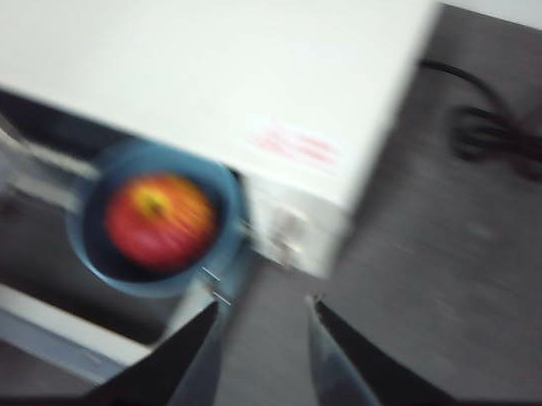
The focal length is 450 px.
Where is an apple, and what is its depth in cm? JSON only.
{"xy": [159, 216], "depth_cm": 30.3}
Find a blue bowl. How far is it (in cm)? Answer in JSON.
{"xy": [132, 158], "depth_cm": 32.0}
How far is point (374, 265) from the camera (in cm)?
44.7
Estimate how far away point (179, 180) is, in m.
0.314
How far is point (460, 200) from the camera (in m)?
0.469
